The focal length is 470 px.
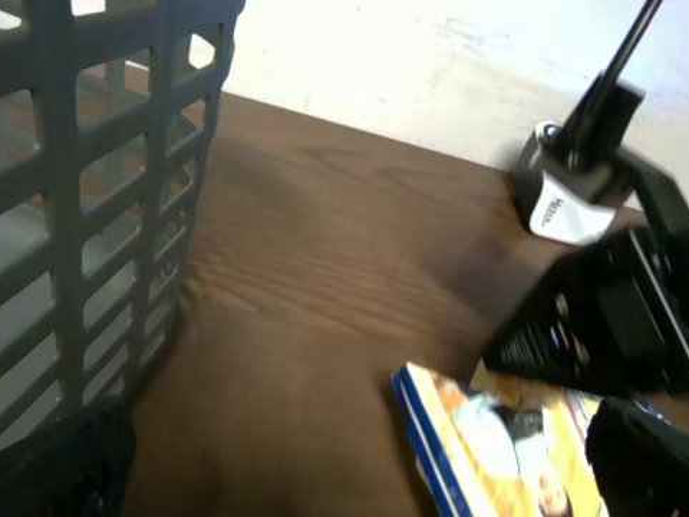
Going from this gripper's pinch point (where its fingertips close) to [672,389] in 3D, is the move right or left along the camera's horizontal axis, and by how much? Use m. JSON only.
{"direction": "right", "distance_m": 0.115}

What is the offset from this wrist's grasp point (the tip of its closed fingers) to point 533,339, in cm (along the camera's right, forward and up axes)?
(8.7, 12.2, -0.4)

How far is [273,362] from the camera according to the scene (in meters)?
0.287

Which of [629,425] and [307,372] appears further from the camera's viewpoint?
[307,372]

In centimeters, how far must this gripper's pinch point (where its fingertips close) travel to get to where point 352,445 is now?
17.7

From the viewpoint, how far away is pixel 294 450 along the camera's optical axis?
0.812 ft

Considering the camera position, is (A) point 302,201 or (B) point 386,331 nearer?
(B) point 386,331

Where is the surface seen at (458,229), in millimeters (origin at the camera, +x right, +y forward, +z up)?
(115, 466, 30)

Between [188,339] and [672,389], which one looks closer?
[672,389]

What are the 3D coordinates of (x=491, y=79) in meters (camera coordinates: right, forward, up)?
(0.174, 0.546, 0.212)

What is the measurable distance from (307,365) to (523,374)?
130mm

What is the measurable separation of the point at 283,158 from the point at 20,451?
16.92 inches

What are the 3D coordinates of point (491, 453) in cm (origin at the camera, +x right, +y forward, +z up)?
(7.3, 22.7, -9.6)

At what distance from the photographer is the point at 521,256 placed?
45.9 cm

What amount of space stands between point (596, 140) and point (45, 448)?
216 mm

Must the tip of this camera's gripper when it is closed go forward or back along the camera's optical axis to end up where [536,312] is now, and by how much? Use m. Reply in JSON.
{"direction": "forward", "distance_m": 0.120}

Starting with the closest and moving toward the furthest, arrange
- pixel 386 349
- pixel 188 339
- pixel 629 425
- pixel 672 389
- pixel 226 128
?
pixel 629 425 → pixel 672 389 → pixel 188 339 → pixel 386 349 → pixel 226 128

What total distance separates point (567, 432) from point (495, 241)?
0.247 meters

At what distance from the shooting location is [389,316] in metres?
0.343

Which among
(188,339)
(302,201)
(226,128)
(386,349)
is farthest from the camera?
(226,128)

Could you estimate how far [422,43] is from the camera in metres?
0.528

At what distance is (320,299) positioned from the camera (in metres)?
0.339

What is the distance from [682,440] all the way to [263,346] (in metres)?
0.246

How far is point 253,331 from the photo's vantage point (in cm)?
30.1

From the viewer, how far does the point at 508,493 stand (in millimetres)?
216

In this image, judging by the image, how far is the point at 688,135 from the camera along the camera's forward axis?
566 millimetres

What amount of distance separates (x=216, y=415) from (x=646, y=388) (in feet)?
0.664
